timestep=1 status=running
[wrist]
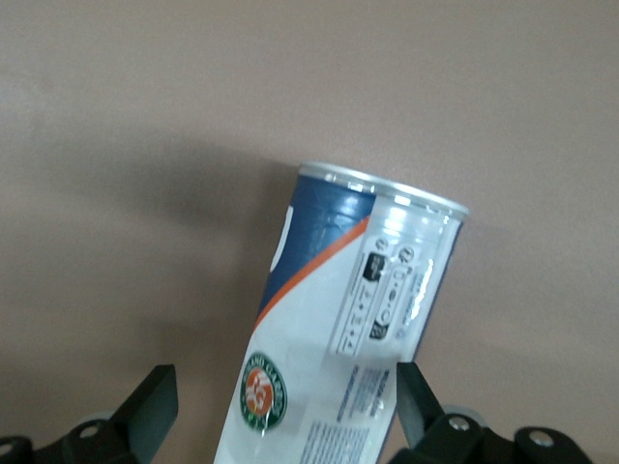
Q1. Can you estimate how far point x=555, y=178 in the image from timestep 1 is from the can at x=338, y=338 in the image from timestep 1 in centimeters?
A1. approximately 15.1 cm

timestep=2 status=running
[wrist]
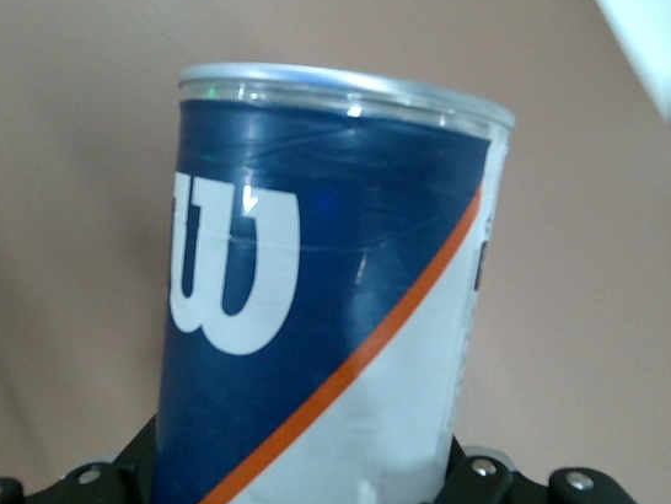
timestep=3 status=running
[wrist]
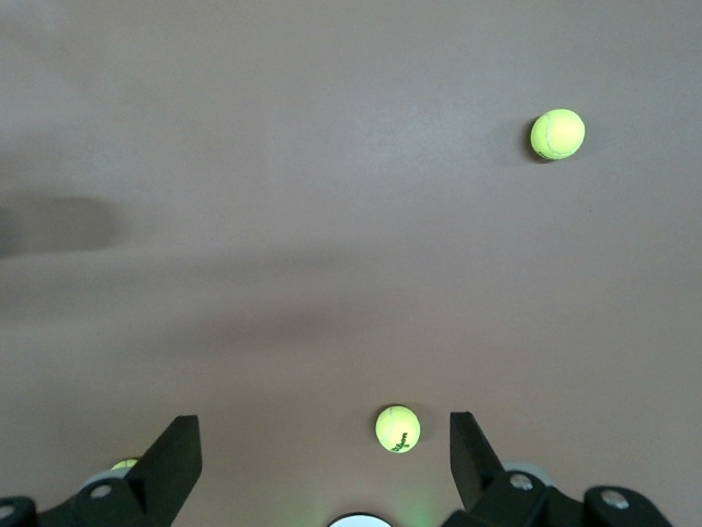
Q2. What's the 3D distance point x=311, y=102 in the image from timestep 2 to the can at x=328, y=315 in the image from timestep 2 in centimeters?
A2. approximately 3.8 cm

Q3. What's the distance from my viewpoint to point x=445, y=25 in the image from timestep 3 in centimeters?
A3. approximately 58.1 cm

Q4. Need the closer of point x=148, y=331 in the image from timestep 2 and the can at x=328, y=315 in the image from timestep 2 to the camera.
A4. the can at x=328, y=315 in the image from timestep 2

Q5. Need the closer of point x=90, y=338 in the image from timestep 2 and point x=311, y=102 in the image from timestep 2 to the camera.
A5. point x=311, y=102 in the image from timestep 2

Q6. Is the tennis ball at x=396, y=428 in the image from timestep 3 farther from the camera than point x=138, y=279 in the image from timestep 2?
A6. yes

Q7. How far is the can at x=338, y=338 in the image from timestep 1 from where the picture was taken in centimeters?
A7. approximately 13.0 cm

